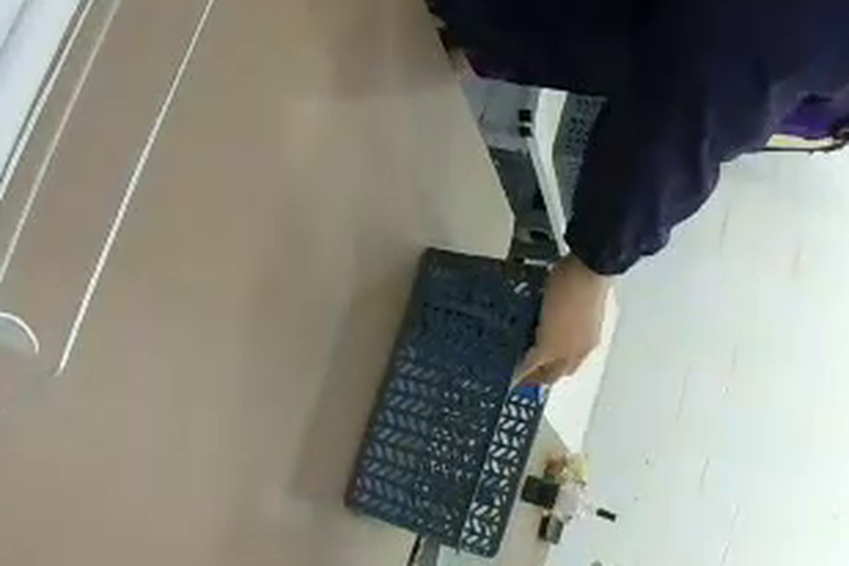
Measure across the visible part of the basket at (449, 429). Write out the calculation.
Physical span: about 26.4 cm
Edge pixels: (418, 533), (506, 264)
Span in the image = sqrt((506 - 418)^2 + (533 - 264)^2) = 283 px
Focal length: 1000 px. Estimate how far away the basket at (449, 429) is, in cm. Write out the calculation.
Depth = focal length * physical span / span in the image = 1000 * 26.4 / 283 = 93.3 cm
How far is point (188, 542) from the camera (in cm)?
70.1
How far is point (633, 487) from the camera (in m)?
4.398
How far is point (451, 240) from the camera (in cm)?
104.1
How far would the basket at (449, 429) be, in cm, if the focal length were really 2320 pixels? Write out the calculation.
Depth = focal length * physical span / span in the image = 2320 * 26.4 / 283 = 216.4 cm
